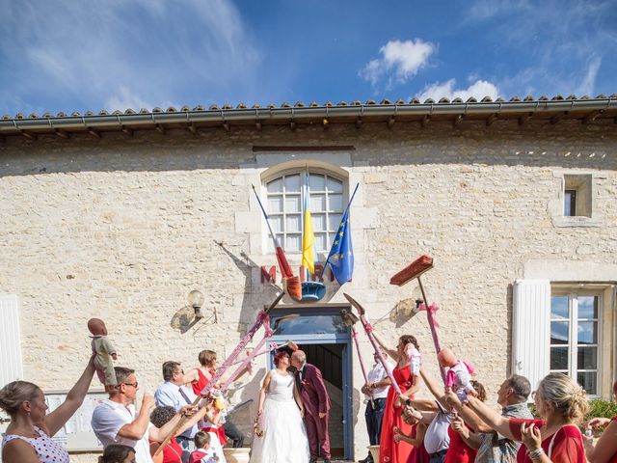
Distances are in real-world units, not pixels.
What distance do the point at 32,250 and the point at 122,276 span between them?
4.44 feet

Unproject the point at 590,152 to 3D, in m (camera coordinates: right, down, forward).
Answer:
(4.01, -1.12, 5.45)

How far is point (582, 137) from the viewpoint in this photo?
215 inches

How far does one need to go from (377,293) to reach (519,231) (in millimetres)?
2178

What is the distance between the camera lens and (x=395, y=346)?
525 cm

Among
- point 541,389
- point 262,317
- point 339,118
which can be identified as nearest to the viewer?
point 541,389

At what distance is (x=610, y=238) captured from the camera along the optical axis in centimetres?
538

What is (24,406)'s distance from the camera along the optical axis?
1.91 metres

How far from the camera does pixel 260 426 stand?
4602 millimetres

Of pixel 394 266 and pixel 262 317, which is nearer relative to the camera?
pixel 262 317

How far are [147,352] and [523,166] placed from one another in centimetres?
592

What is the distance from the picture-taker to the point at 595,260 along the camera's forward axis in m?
5.35

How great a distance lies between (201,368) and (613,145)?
630 centimetres

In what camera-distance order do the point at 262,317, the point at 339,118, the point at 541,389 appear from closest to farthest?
the point at 541,389 < the point at 262,317 < the point at 339,118

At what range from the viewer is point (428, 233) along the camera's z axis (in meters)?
5.44

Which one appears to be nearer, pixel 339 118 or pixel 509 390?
pixel 509 390

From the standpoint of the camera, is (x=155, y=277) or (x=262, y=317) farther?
(x=155, y=277)

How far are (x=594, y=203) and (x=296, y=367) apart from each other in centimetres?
477

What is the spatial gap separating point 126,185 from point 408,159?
4.06 meters

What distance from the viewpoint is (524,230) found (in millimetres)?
5395

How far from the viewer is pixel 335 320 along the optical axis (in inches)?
218

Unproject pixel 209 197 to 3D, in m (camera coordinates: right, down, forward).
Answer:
(-1.42, -0.49, 5.49)

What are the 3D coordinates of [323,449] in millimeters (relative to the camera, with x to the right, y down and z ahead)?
(191, 2784, 4906)
